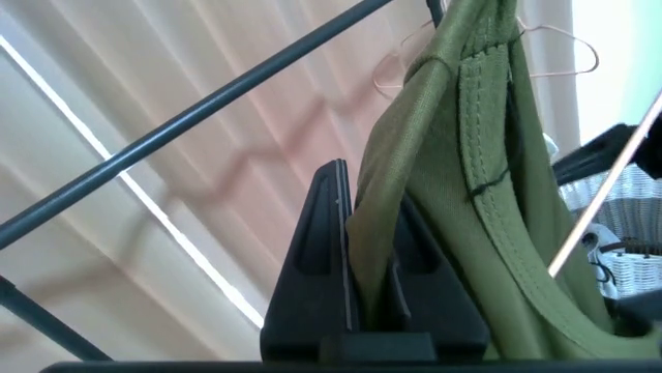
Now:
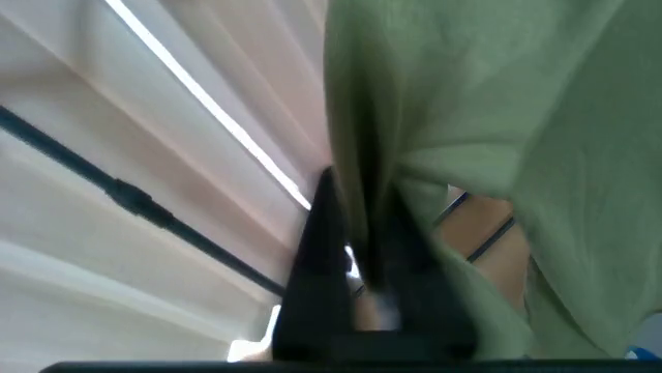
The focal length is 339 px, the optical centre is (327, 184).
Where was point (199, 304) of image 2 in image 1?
out of view
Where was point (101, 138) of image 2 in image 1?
[128, 323]
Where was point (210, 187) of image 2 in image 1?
[217, 360]
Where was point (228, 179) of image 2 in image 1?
[235, 352]
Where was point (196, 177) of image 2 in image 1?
[204, 351]
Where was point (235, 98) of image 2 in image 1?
[249, 284]
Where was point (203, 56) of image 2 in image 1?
[226, 254]
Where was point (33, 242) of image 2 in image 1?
out of view
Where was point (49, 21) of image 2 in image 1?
[111, 235]
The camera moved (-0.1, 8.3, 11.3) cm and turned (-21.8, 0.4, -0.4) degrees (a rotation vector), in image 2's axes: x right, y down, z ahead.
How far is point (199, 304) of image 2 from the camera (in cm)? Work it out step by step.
Match in image 1: out of view, so can't triangulate
Depth by eye ≈ 86.7 cm
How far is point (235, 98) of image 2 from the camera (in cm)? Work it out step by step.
Match in image 1: (249, 284)
Lens distortion: small
Corrected for the turn = (249, 284) rotated by (21.8, -0.4, 0.4) degrees = (249, 152)
Shift in y = 152 - 98 = 54 px
Pixels from centre = 152 - 184 = -32 px
Depth = (focal length × move down - pixels from centre × move ahead) / shift = (339 × 8.3 - (-32) × 11.3) / 54 = (2813.7 - (-361.6)) / 54 = 3175.3 / 54 = 58.8 cm
